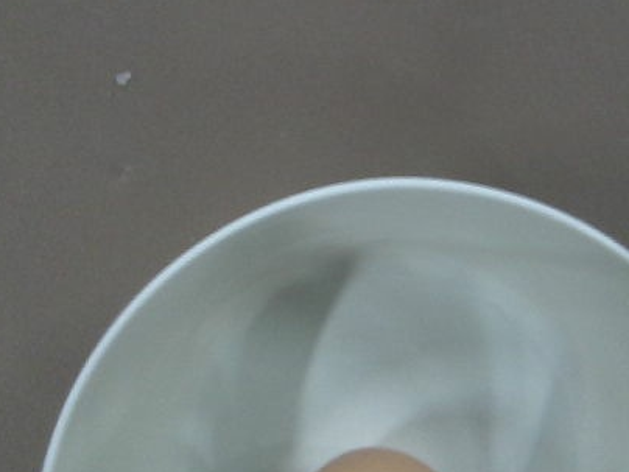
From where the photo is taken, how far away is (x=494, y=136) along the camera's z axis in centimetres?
16.6

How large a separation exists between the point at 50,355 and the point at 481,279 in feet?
0.322

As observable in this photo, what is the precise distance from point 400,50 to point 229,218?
0.055 meters

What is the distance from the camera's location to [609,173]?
166 mm

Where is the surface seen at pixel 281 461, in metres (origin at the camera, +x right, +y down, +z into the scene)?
(-0.007, 0.051, 0.164)

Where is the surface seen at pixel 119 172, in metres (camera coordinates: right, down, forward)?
(-0.044, -0.014, 0.165)

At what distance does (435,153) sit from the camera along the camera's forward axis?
0.166 m

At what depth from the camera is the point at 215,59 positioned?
6.49 inches

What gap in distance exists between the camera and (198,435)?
16.2 cm

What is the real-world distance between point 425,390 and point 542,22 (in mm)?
89

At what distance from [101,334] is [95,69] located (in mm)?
60

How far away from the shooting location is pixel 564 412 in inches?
6.24

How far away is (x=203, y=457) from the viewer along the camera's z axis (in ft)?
0.533

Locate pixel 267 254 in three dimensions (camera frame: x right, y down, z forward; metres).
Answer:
(-0.010, 0.004, 0.154)

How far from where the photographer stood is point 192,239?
16.5cm

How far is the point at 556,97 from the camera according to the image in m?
0.166

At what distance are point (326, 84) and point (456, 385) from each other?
75mm

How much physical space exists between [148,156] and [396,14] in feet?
0.214
